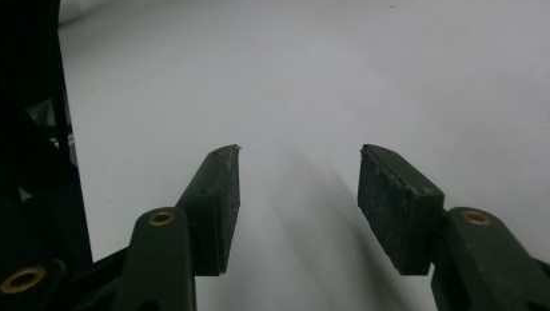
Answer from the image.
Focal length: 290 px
How far is point [207, 268] from me, looking through this camera?
7.3 cm

Find the distance between point [310, 62] and point [405, 48].
5.2 cm

Estimate the camera's range to point [353, 64].
16.0 cm

In this photo, does point [393, 299] lie less than 20 cm from the point the shot was taken from?
yes

Between point [136, 112] and point [353, 64], what's the distance?
13.3 cm

What is the depth value of point [136, 112]?
18.1 cm

